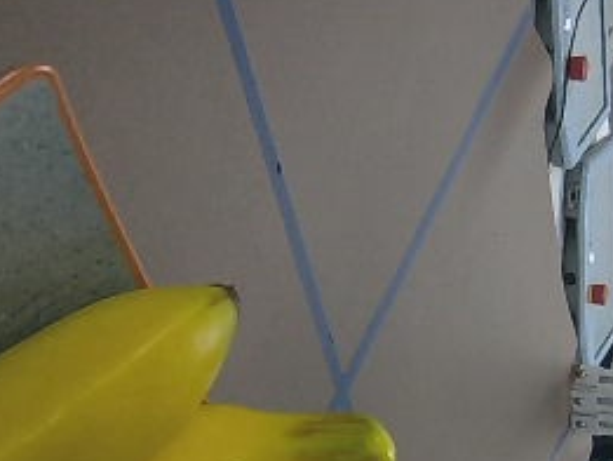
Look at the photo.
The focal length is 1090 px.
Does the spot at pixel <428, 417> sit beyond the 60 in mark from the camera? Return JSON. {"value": false}
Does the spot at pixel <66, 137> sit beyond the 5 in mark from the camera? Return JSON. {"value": true}
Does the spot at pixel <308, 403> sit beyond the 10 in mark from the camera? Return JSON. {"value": true}
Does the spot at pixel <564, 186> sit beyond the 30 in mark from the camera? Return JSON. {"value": true}
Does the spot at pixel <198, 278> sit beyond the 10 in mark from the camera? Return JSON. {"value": true}
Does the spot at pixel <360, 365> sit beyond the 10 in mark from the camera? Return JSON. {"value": true}
